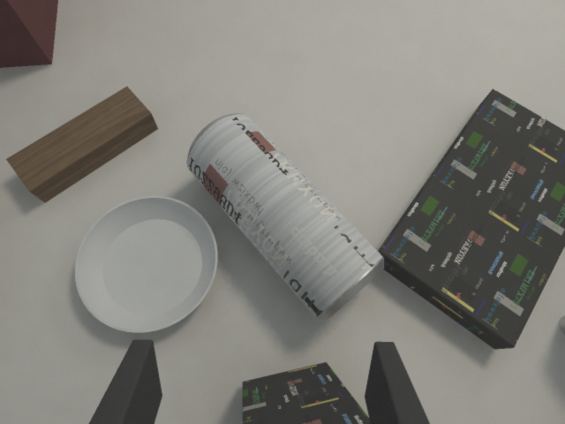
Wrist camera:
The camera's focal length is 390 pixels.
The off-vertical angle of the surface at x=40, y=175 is 90 degrees.
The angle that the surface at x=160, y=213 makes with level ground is 47 degrees.
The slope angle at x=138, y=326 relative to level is 55 degrees.
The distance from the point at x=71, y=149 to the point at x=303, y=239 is 17 centimeters.
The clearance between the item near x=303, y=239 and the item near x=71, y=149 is 5 centimeters.
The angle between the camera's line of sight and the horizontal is 68 degrees.
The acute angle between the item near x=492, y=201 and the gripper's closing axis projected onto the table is 53 degrees.
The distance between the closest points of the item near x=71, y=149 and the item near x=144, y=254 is 4 centimeters.
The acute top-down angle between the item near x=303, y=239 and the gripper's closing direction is 49 degrees.
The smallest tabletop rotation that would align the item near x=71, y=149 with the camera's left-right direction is 41 degrees.
